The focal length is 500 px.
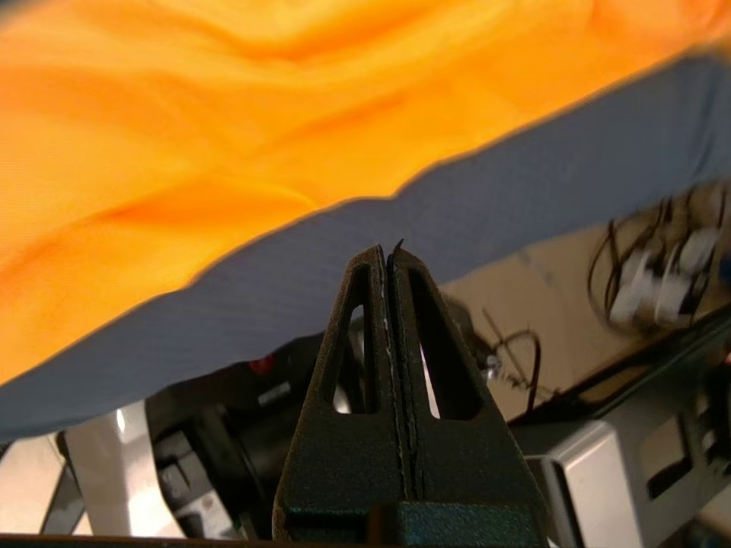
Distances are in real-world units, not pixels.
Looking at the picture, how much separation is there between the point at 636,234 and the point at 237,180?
112.4cm

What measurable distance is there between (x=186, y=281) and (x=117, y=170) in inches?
2.03

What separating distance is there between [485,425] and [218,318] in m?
0.160

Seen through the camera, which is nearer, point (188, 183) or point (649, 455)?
point (188, 183)

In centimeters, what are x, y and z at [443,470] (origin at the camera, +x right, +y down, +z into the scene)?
(1.2, 3.0, 7.4)

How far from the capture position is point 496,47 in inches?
8.82

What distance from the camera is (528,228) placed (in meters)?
0.292

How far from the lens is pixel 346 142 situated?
0.212 metres

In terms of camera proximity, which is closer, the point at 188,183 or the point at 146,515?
the point at 188,183

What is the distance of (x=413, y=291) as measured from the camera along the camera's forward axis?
114 millimetres

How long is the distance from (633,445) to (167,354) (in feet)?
1.137

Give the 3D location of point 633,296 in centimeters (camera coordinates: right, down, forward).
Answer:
(54.9, 4.7, 103.6)

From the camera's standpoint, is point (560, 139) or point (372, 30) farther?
point (560, 139)

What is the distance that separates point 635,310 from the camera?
1.055m

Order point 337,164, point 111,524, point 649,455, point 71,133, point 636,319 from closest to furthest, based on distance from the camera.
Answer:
point 71,133 < point 337,164 < point 649,455 < point 111,524 < point 636,319

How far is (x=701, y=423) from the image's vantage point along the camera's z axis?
16.22 inches

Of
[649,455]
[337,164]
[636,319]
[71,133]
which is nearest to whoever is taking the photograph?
[71,133]

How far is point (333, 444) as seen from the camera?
0.078 meters

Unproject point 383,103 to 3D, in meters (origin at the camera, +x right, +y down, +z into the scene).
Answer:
(0.007, -0.073, 0.213)

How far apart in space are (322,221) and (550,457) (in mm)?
247

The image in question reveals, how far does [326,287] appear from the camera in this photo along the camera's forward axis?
0.242 meters

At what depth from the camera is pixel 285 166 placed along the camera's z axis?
20.4 centimetres

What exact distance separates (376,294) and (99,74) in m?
0.124
